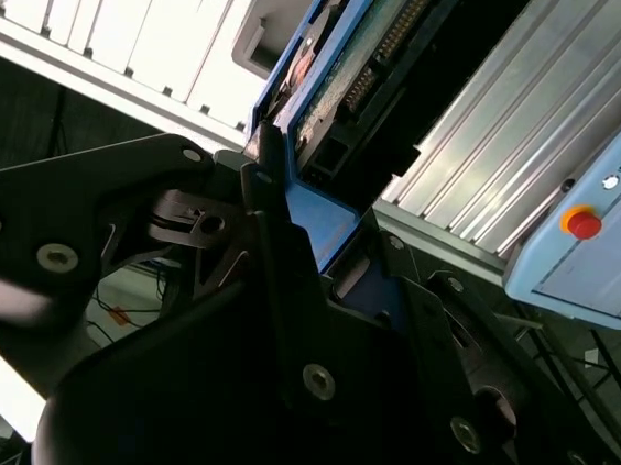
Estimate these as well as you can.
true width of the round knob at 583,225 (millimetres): 30
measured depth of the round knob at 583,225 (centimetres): 45.2
